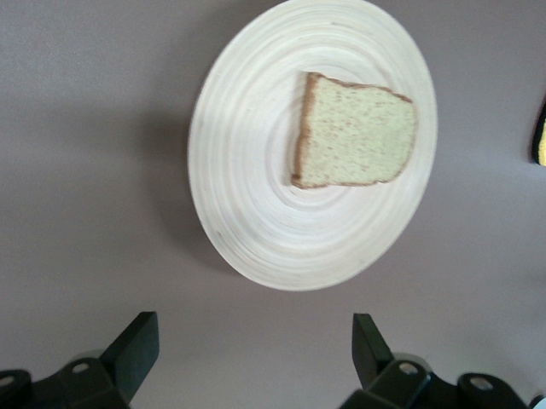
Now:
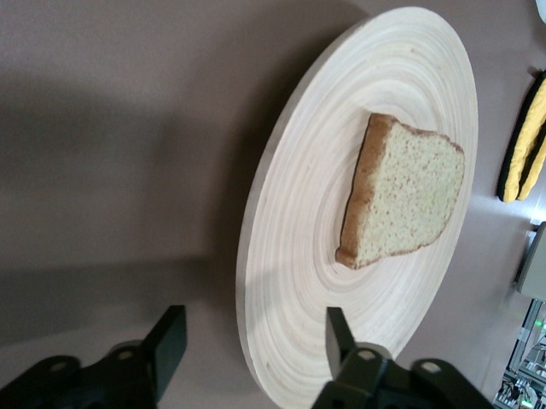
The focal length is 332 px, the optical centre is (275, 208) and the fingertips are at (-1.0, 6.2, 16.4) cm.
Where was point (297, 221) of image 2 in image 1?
[244, 147]
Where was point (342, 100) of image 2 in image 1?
[271, 62]
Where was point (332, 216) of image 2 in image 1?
[283, 149]
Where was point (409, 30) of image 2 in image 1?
[323, 9]
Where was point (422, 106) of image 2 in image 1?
[365, 65]
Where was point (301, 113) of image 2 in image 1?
[222, 71]
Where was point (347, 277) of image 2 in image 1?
[305, 199]
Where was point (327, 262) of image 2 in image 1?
[282, 184]
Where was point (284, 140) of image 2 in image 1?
[209, 87]
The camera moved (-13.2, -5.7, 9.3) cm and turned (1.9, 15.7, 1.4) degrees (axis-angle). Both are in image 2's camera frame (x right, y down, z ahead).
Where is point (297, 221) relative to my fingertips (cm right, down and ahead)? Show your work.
In image 1: (244, 147)
Lens distortion: small
Corrected for the turn = (244, 147) rotated by (-1.9, -15.7, -1.4) degrees = (146, 157)
Disparity in x = 146 - 297 = -151 px
Pixels from centre = 146 - 275 = -129 px
Depth = (focal length × move right - pixels from centre × move ahead) / disparity = (332 × (-13.2) - (-129) × 9.3) / (-151) = (-4382.4 - (-1199.7)) / (-151) = -3182.7 / (-151) = 21.1 cm
Right of the camera = (x - centre x) × depth / focal length = (297 - 275) × 21.1 / 332 = 1.4 cm
Down from the camera = (y - centre y) × depth / focal length = (221 - 208) × 21.1 / 332 = 0.8 cm
From the fingertips = (right, down, depth) - fingertips = (1.4, 0.8, 21.1) - (-1.0, 6.2, 16.4) = (2.4, -5.4, 4.7) cm
Would closing now pinch that exact spot? no
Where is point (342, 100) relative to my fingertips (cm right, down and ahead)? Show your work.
In image 1: (271, 62)
Lens distortion: small
Corrected for the turn = (271, 62) rotated by (-1.9, -15.7, -1.4) degrees = (174, 70)
Disparity in x = 174 - 342 = -168 px
Pixels from centre = 174 - 275 = -101 px
Depth = (focal length × move right - pixels from centre × move ahead) / disparity = (332 × (-13.2) - (-101) × 9.3) / (-168) = (-4382.4 - (-939.3)) / (-168) = -3443.1 / (-168) = 20.5 cm
Right of the camera = (x - centre x) × depth / focal length = (342 - 275) × 20.5 / 332 = 4.1 cm
Down from the camera = (y - centre y) × depth / focal length = (100 - 208) × 20.5 / 332 = -6.7 cm
From the fingertips = (right, down, depth) - fingertips = (4.1, -6.7, 20.5) - (-1.0, 6.2, 16.4) = (5.1, -12.9, 4.1) cm
Would closing now pinch that exact spot? no
